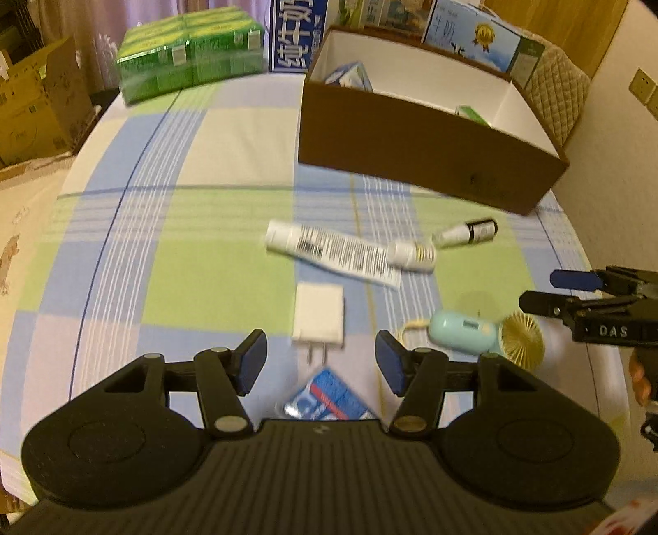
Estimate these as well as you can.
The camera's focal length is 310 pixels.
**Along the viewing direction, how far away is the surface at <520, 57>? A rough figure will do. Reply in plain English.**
It's 38 cm away.

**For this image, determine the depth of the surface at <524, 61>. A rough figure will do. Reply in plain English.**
Approximately 39 cm.

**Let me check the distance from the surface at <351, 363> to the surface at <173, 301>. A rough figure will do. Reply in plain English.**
It comes to 18 cm.

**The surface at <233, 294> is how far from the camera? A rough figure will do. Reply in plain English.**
28 cm.

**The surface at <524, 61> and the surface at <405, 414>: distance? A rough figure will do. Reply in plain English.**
Looks like 65 cm.

